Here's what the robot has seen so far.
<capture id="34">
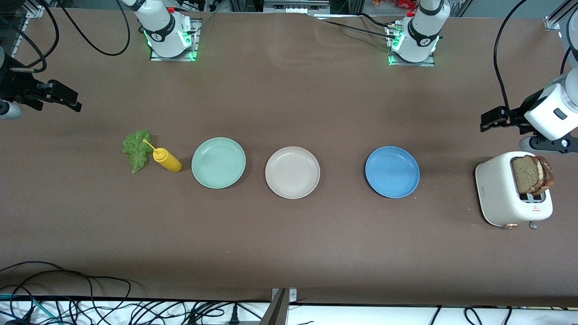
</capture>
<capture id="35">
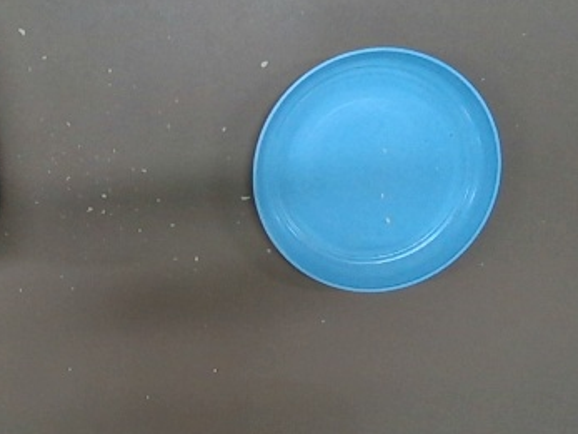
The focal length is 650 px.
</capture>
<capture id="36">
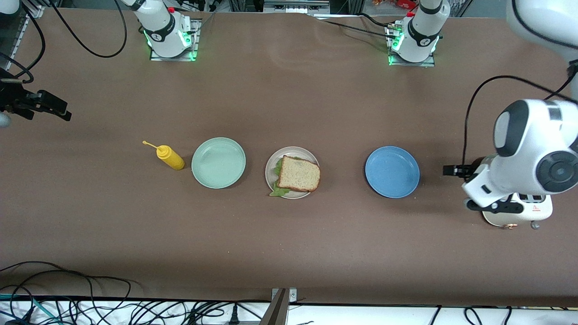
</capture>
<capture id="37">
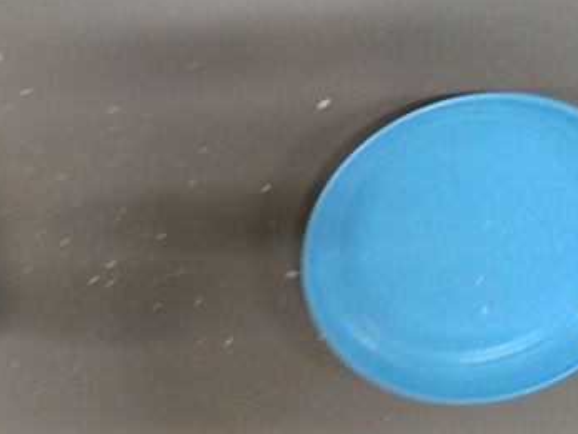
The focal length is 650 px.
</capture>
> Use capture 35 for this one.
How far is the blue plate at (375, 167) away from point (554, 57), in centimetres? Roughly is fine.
17 cm
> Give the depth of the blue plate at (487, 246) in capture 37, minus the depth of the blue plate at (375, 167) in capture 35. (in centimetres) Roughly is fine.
-14 cm
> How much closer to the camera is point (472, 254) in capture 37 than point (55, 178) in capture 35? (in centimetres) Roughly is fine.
11 cm
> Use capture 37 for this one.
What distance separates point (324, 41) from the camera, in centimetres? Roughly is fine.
37 cm
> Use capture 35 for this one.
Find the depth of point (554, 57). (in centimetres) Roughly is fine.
55 cm
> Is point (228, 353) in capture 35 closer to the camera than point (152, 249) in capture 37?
Nope
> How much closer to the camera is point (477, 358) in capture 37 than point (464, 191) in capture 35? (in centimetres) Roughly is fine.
12 cm
